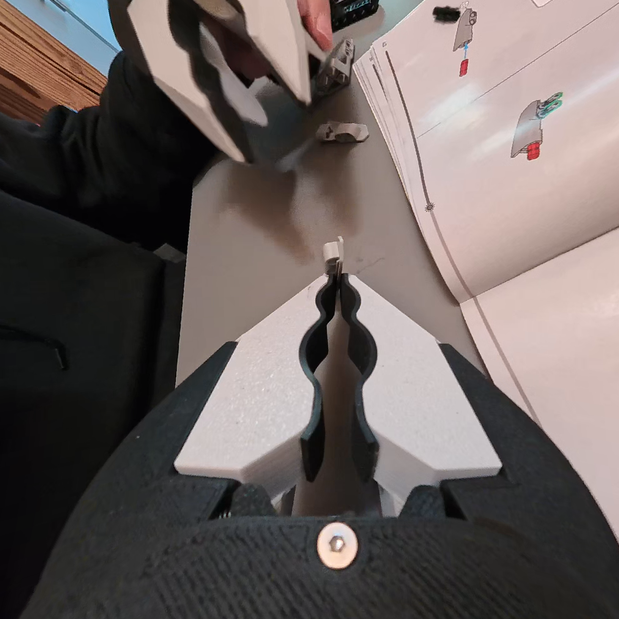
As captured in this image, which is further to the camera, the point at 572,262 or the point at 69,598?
the point at 572,262

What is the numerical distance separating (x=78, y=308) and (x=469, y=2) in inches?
12.61

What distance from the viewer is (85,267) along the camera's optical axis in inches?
11.37

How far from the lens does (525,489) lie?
0.190 ft

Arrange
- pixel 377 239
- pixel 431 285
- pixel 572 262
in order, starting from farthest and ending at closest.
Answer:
1. pixel 377 239
2. pixel 431 285
3. pixel 572 262

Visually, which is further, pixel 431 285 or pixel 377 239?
pixel 377 239

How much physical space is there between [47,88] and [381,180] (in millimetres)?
735

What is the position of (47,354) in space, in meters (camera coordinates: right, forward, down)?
(-0.177, 0.248, 0.031)

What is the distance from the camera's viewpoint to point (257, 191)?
25.4 cm

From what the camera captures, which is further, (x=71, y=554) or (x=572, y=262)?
(x=572, y=262)

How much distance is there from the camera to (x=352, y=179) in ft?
0.632

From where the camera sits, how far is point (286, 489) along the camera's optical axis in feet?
0.249

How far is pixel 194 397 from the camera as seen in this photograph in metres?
0.081

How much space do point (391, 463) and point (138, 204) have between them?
1.197 feet

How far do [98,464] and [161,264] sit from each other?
171 mm

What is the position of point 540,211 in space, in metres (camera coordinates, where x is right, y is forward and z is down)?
(0.076, 0.105, -0.032)

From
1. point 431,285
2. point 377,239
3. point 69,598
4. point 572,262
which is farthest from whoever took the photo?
point 377,239

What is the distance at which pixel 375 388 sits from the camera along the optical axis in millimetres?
80

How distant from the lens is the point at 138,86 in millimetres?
277

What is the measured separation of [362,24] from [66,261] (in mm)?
281

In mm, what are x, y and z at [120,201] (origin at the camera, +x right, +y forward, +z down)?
(-182, 349, -105)

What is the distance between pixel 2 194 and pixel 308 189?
23.2 cm

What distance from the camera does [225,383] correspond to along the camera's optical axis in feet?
0.273
